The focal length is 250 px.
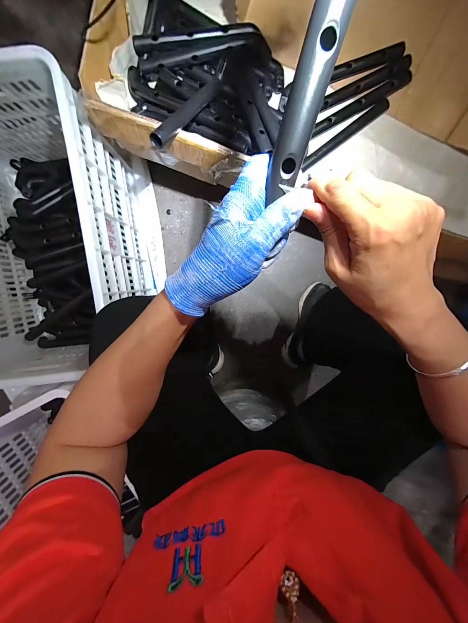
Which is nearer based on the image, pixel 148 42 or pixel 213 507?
pixel 213 507

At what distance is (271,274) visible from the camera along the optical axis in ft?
2.404

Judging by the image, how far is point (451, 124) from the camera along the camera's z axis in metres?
0.531

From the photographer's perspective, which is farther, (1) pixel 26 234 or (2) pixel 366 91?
(1) pixel 26 234

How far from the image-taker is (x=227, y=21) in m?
0.498

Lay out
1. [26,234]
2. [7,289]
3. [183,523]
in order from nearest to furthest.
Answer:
[183,523] < [26,234] < [7,289]

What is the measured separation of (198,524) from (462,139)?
833 millimetres

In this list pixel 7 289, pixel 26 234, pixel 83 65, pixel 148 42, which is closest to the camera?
pixel 83 65

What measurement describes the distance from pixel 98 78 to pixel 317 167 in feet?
1.483

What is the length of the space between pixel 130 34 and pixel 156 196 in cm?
32.6

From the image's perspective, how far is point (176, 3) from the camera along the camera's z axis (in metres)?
0.480

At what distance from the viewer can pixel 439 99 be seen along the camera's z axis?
1.715 feet

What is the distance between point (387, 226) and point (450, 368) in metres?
0.147

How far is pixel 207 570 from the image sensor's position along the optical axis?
18.1 cm

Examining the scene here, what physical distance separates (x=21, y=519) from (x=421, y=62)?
92.2 cm

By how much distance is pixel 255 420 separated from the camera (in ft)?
1.860

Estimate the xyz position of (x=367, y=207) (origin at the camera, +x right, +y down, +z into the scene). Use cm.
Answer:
(8.6, -6.7, 15.9)

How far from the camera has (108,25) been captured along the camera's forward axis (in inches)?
16.25

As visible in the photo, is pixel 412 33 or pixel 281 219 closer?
pixel 281 219

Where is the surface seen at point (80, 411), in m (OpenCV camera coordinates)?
(-0.150, 0.098, 0.242)

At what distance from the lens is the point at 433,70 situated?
1.664 feet

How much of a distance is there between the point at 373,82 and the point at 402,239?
562mm

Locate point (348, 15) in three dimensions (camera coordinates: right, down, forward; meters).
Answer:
(0.066, -0.171, 0.142)
